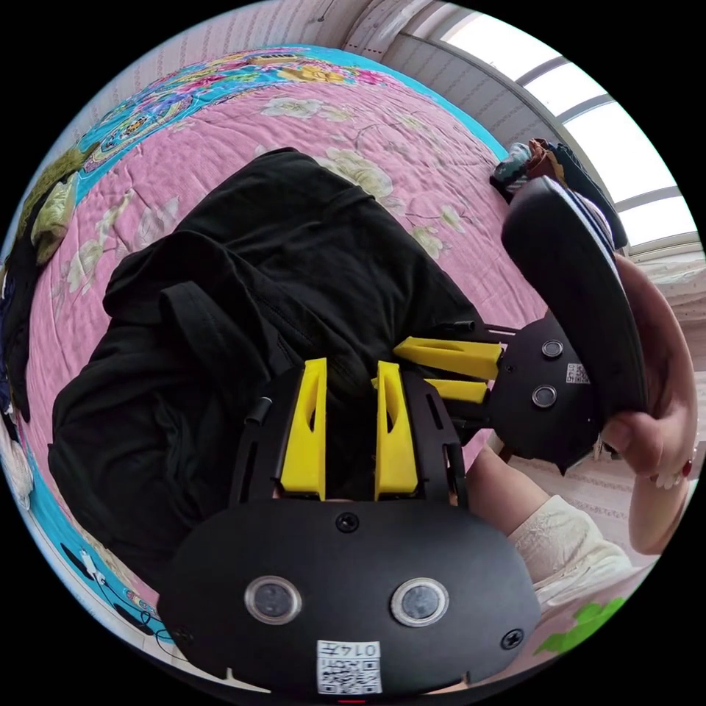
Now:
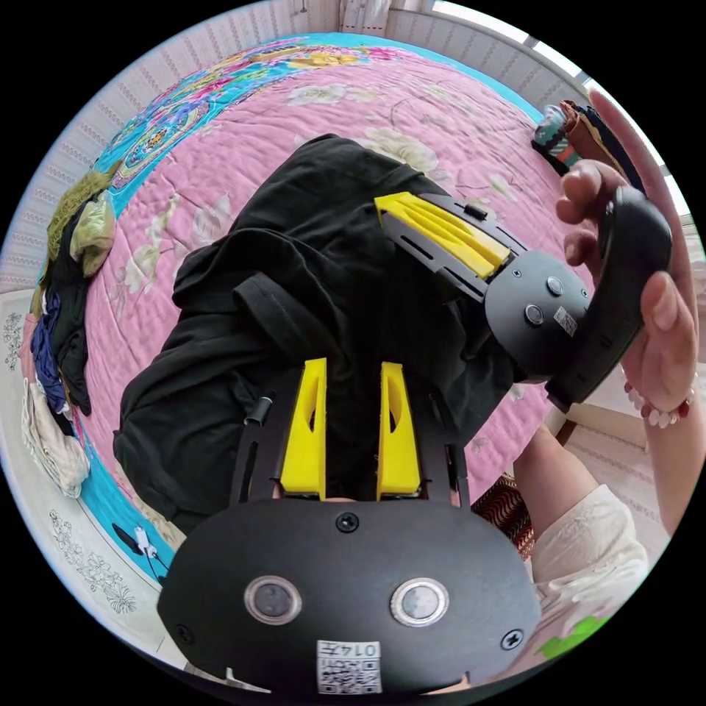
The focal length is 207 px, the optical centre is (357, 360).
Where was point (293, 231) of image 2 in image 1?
[232, 243]
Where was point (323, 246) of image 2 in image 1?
[260, 262]
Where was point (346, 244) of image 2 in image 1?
[284, 262]
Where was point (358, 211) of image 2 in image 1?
[302, 228]
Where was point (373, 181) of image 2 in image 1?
[323, 199]
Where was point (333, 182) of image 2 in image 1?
[282, 196]
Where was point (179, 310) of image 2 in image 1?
[109, 318]
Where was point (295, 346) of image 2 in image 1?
[220, 362]
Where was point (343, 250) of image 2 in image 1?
[280, 267]
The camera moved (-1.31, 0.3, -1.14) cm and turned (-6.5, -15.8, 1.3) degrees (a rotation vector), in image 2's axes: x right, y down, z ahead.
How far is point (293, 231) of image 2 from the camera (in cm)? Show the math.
Same point in image 1: (232, 243)
Lens distortion: too large to triangulate
Estimated depth ≈ 21.4 cm
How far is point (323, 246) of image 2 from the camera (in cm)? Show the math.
Same point in image 1: (260, 262)
Lens distortion: too large to triangulate
Estimated depth ≈ 21.7 cm
